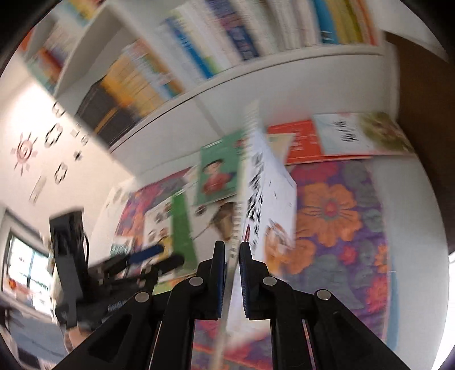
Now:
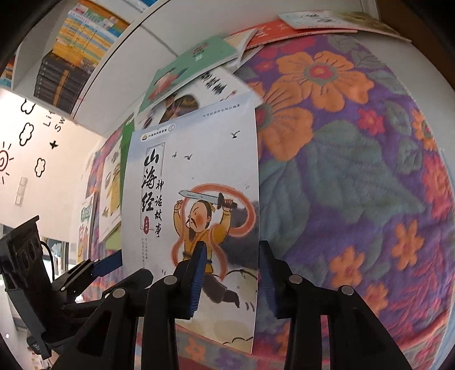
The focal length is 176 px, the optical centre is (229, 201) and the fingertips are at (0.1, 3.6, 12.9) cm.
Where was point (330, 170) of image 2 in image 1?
[316, 283]
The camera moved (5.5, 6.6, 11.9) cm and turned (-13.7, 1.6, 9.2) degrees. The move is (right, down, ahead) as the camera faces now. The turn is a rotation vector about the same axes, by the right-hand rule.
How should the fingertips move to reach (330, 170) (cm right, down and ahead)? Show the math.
Match in image 1: (316, 283)
Lens distortion: too large to triangulate
Depth by eye ≈ 11.2 cm
Right of the camera ≈ 7.4 cm
Down from the camera ≈ -2.3 cm
Offset = (right, down, depth) - fingertips = (7.4, -2.3, 11.2) - (0.1, 3.6, 12.9) = (7.3, -5.9, -1.7) cm
Would the fingertips close on that exact spot? no
